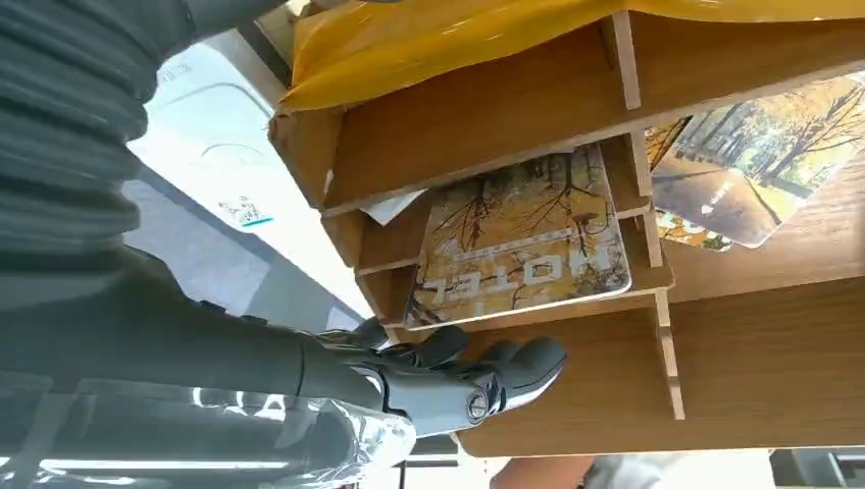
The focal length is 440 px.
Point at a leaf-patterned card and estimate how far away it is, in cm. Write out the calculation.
Location: (523, 249)
Edges: (421, 258), (614, 216)
Span in the image = √((614 − 421)² + (258 − 216)²) = 198 px
Actual span ≈ 5.4 cm
Distance = focal length × actual span / span in the image = 440 × 5.4 / 198 = 12.0 cm
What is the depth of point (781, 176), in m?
0.160
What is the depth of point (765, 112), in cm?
14.9
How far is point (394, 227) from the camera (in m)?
0.166
